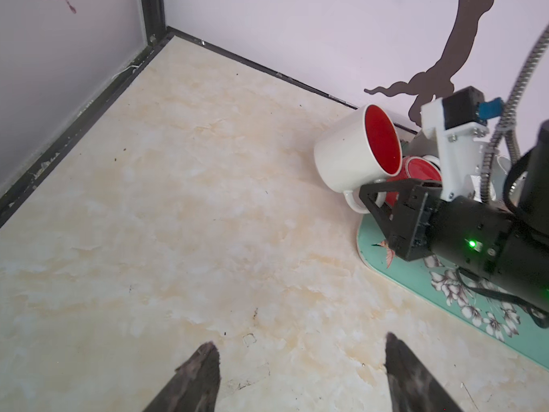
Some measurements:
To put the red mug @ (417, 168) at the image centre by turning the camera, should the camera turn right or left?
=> right
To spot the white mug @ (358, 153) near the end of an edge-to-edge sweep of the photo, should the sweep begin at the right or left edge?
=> left
